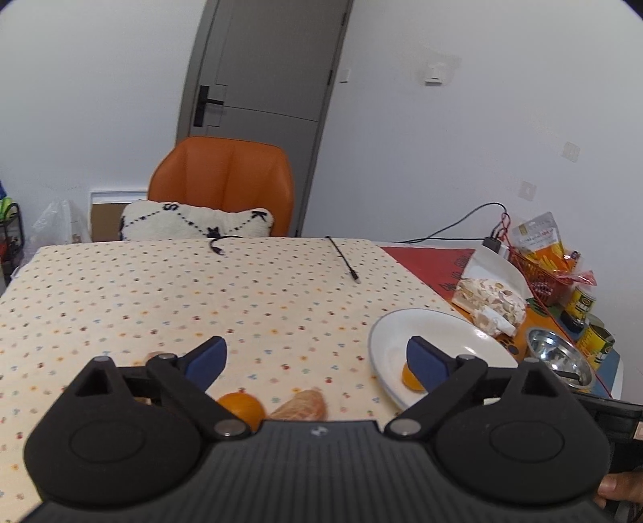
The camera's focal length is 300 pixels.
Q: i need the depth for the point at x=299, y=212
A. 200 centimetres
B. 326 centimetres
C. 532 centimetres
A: A
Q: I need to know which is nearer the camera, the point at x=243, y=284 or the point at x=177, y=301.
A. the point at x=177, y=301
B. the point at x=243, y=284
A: A
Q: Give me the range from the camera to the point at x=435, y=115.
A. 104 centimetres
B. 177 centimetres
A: A
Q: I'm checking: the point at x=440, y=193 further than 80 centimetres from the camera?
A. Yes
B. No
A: A
